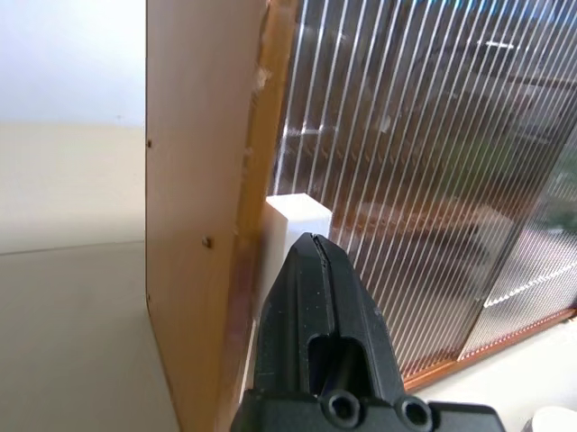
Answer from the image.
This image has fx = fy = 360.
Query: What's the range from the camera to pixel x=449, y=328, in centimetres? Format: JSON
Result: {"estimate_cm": 21.8}
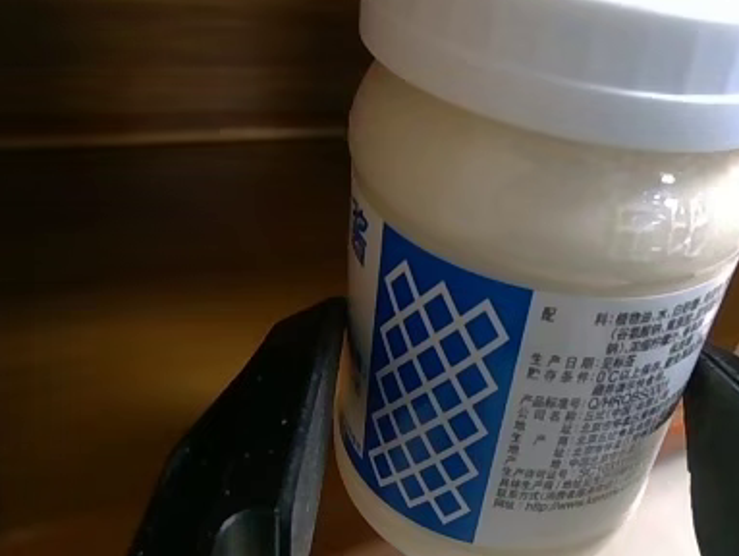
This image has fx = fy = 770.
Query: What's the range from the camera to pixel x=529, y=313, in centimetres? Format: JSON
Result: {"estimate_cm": 7.9}
